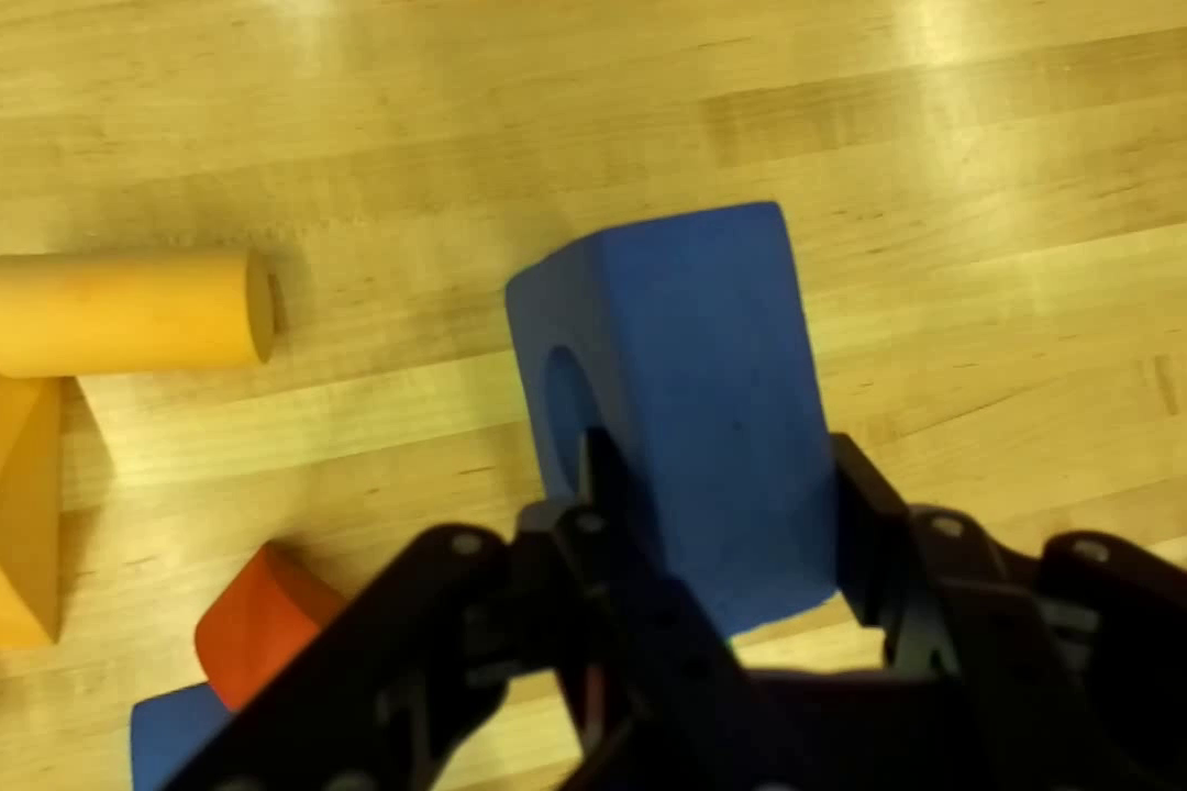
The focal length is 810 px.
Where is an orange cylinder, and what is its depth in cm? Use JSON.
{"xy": [113, 311], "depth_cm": 23.6}
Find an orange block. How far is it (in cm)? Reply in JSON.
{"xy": [274, 608], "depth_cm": 25.5}
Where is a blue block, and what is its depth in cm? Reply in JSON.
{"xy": [655, 314], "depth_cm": 14.1}
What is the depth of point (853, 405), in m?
0.32
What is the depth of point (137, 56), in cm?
26.9
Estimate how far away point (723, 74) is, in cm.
30.1
